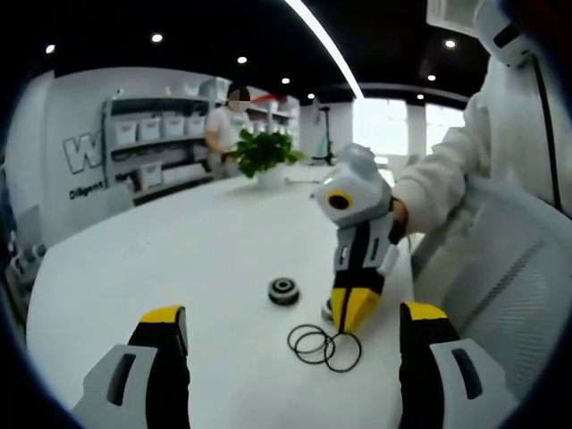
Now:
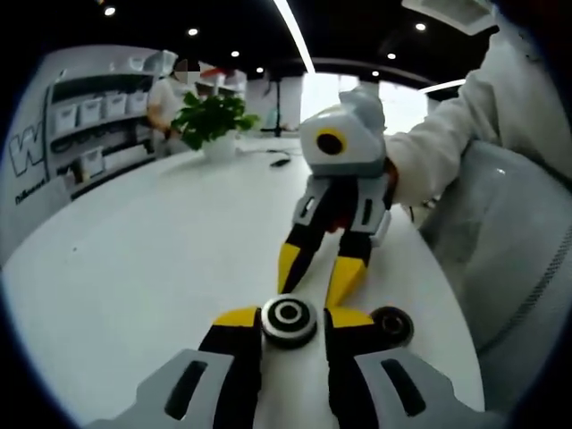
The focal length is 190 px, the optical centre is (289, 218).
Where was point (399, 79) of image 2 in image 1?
[443, 101]
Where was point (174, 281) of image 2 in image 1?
[226, 268]
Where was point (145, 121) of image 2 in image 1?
[202, 142]
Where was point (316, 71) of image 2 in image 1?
[365, 96]
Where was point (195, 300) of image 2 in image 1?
[237, 278]
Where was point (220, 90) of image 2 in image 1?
[274, 116]
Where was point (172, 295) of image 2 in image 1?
[223, 274]
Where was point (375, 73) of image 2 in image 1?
[420, 96]
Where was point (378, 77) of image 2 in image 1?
[423, 100]
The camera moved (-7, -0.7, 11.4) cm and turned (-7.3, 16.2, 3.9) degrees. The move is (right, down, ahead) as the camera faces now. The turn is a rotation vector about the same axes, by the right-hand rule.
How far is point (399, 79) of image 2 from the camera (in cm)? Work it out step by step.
Match in image 1: (443, 101)
Lens distortion: too large to triangulate
Depth by eye: about 344.9 cm
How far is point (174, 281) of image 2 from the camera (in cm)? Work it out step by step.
Match in image 1: (226, 268)
Lens distortion: too large to triangulate
Depth by eye: about 16.5 cm
